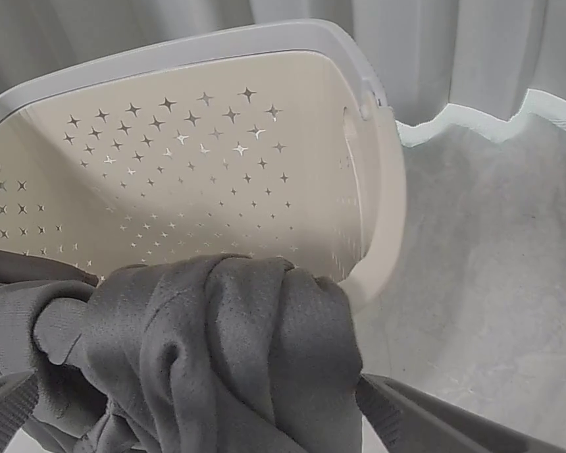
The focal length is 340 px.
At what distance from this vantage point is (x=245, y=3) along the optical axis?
0.537 metres

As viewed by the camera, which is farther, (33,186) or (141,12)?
(141,12)

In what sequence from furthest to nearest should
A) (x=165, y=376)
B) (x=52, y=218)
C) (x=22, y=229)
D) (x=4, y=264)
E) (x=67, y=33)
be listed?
(x=67, y=33) > (x=52, y=218) > (x=22, y=229) > (x=4, y=264) > (x=165, y=376)

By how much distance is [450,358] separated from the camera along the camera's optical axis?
0.417 m

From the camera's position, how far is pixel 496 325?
43.5cm

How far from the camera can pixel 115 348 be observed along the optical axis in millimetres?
91

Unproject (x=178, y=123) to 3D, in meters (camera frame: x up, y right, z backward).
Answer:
(0.105, -0.103, -0.324)

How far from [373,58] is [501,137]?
1.064 feet

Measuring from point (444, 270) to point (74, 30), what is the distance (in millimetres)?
733

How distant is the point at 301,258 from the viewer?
453 millimetres

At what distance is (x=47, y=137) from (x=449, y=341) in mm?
564

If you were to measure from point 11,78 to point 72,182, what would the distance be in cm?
37.9

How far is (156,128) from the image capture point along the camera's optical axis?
0.330 meters

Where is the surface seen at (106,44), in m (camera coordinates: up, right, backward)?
(0.346, -0.316, -0.527)

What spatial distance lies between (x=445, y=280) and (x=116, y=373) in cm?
48.8

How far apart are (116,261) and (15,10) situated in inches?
21.28

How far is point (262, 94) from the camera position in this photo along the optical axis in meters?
0.294

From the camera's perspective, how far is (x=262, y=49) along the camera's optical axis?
265mm

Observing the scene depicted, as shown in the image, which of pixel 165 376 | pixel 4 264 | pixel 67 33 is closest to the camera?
pixel 165 376

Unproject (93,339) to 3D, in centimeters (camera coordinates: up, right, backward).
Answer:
(-3.7, -5.8, -9.3)

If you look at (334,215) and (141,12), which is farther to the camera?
(141,12)

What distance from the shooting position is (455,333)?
0.437 metres

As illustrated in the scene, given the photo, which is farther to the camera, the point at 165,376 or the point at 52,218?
the point at 52,218
